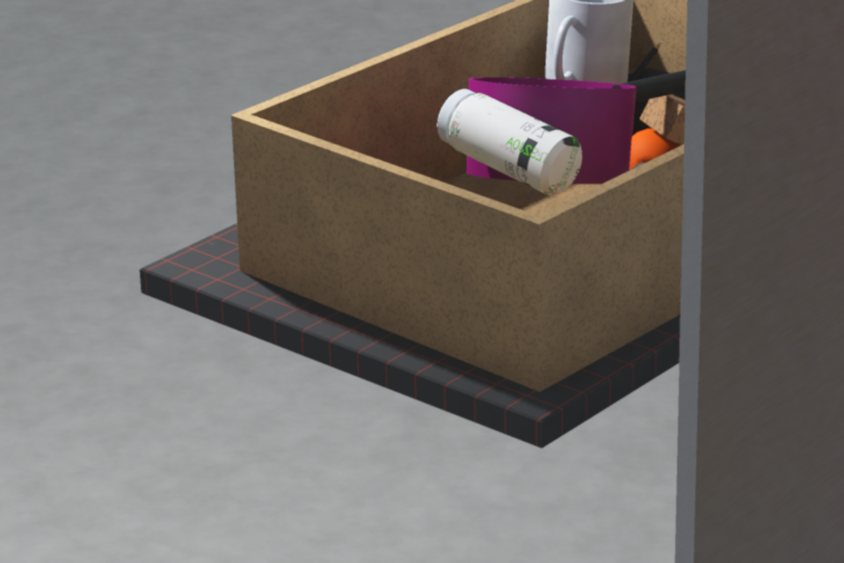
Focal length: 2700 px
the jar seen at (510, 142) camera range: 2.59 metres
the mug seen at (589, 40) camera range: 2.87 metres
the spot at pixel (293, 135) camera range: 2.61 metres
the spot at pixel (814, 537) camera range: 2.52 metres
